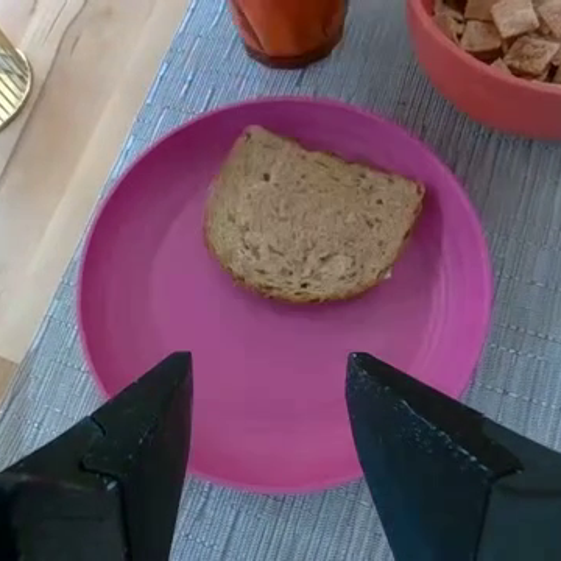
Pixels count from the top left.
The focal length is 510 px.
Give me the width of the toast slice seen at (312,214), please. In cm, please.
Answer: 9.8 cm
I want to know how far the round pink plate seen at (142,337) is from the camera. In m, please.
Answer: 0.256 m
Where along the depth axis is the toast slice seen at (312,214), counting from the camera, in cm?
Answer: 24.7 cm
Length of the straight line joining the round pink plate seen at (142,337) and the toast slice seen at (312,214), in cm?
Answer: 10.4 cm
